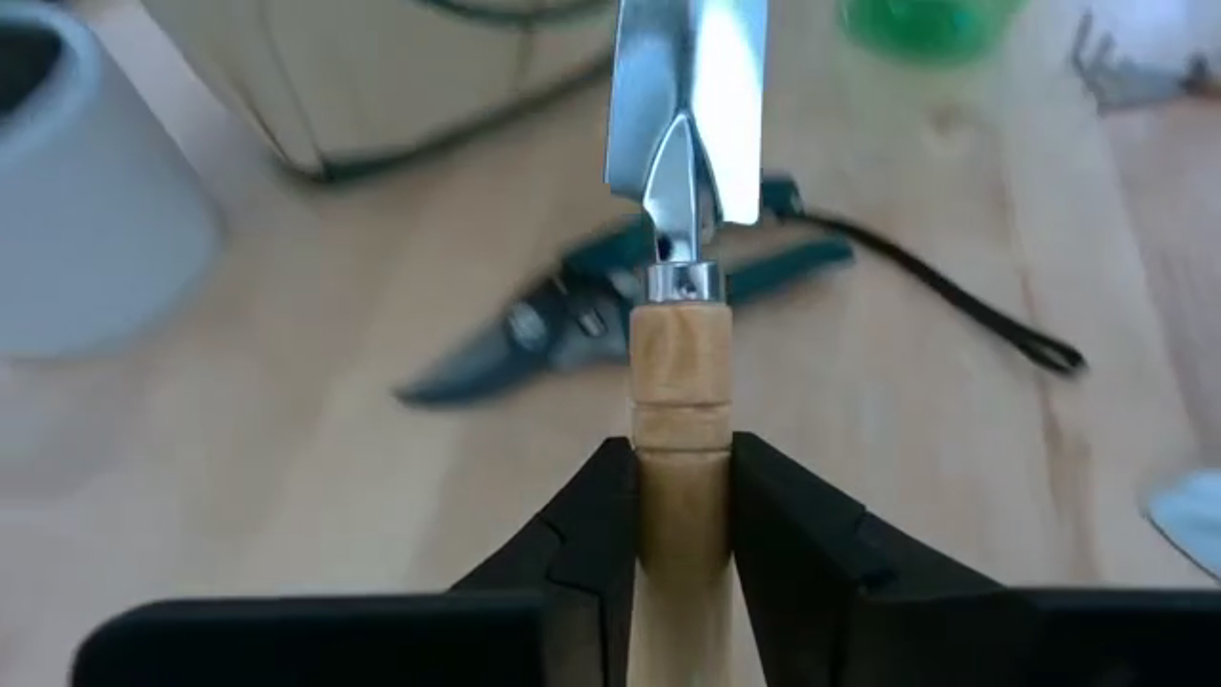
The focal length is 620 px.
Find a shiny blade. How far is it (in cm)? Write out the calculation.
Location: (689, 41)
Endpoints: (612, 105), (761, 112)
Size in pixels = sqrt((761 - 612)**2 + (112 - 105)**2) = 149 px
Physical size ~ 2.3 cm
Distance = focal length * physical size / size in pixels = 620 * 2.3 / 149 = 9.6 cm
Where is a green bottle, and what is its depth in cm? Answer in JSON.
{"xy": [943, 31], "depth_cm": 29.6}
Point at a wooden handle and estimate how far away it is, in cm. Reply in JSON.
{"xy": [680, 333], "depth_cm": 9.3}
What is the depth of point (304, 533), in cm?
18.2
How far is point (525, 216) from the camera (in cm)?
24.9
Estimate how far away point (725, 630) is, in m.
0.095
